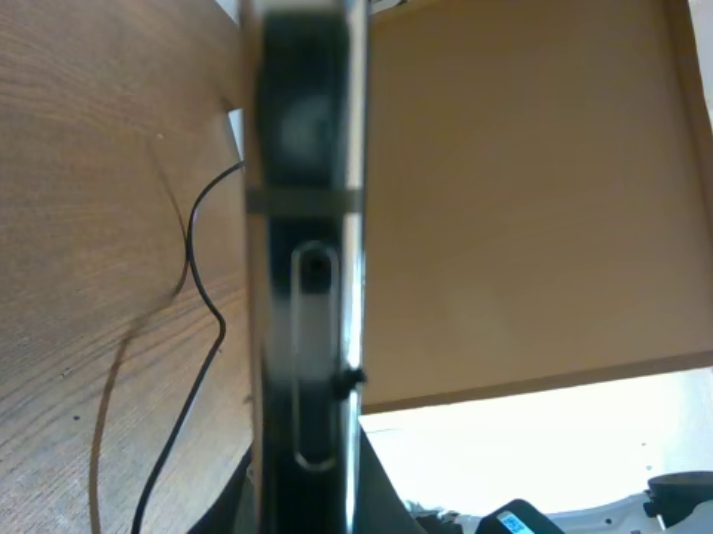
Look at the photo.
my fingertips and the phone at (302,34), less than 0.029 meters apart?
Nope.
